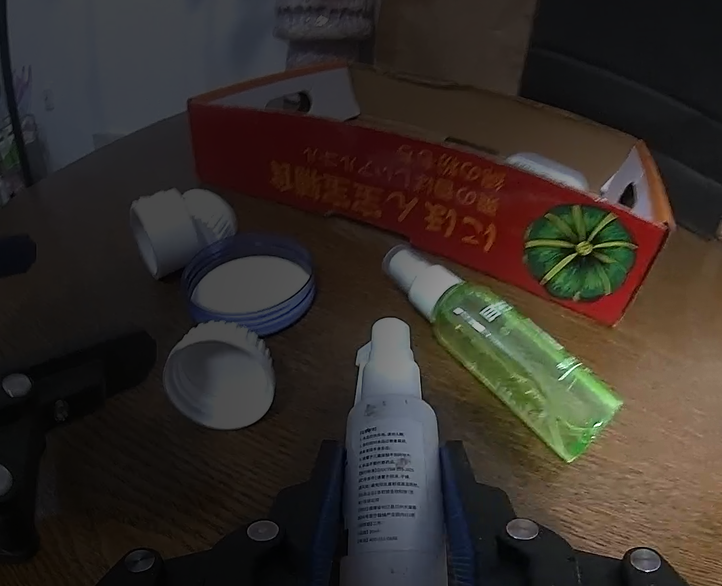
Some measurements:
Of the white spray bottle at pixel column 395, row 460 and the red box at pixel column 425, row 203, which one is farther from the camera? red box
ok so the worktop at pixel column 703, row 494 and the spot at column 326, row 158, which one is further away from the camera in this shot spot at column 326, row 158
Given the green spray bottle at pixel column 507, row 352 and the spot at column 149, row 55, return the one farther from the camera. spot at column 149, row 55
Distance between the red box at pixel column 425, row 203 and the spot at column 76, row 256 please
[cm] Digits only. 23.3
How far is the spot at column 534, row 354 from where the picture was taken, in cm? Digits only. 14.7
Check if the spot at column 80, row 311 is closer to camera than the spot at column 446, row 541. no
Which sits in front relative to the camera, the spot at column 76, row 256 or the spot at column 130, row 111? spot at column 76, row 256
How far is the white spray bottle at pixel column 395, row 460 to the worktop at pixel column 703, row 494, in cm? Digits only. 15.1
